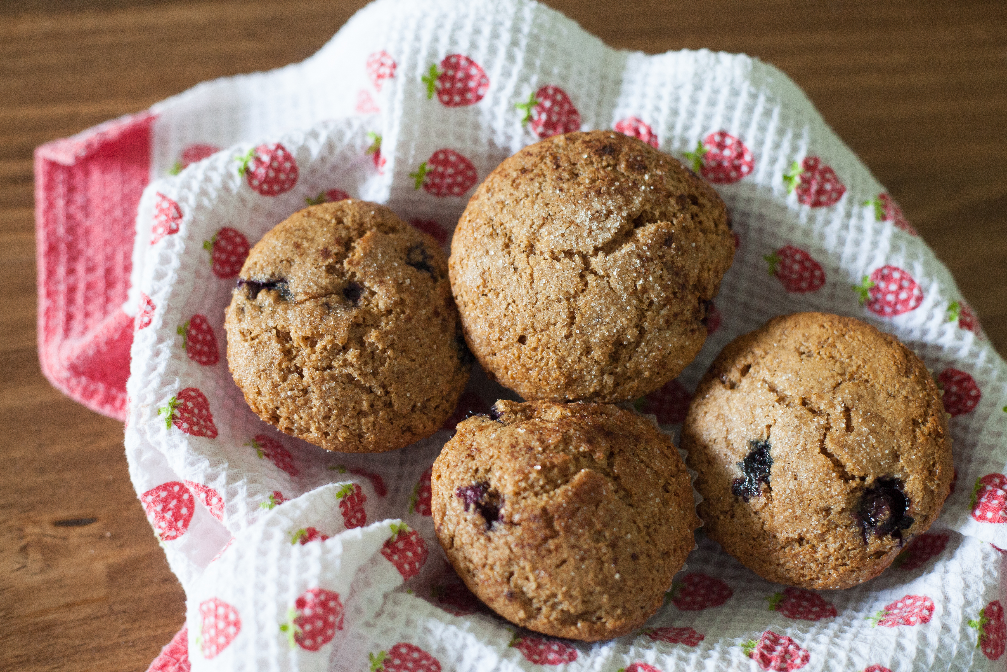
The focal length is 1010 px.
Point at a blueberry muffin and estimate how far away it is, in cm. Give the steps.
Pixel: (588, 268)
Endpoints: (471, 349), (709, 185)
Apparent span = √((709 - 471)² + (349 - 185)²) = 289 px
Real span ≈ 7.2 cm
Depth = focal length × real span / apparent span = 1010 × 7.2 / 289 = 25.2 cm
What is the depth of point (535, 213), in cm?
25.2
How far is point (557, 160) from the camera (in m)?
0.259
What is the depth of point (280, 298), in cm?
25.8
